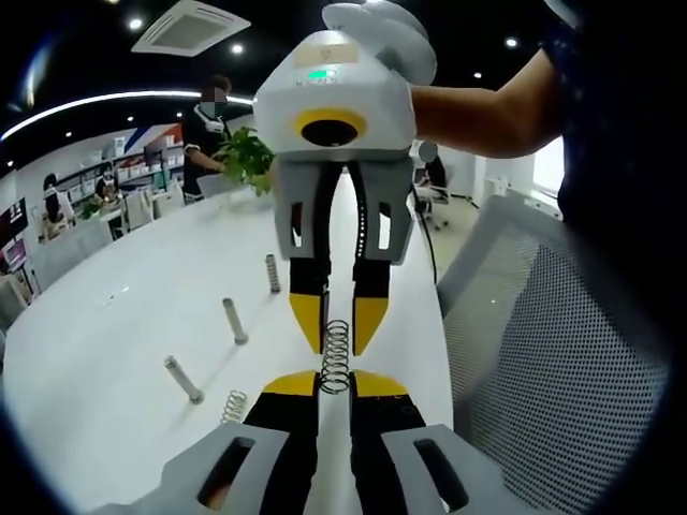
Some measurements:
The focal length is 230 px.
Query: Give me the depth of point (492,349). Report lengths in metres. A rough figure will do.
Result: 0.21 metres.
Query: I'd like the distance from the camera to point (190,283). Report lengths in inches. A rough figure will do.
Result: 14 inches.
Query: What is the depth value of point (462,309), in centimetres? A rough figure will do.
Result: 28 centimetres.
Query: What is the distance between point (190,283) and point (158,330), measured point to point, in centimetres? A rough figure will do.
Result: 13 centimetres.
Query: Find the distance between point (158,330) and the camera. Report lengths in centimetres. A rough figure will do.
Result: 23 centimetres.
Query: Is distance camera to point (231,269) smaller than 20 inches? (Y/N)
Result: Y.
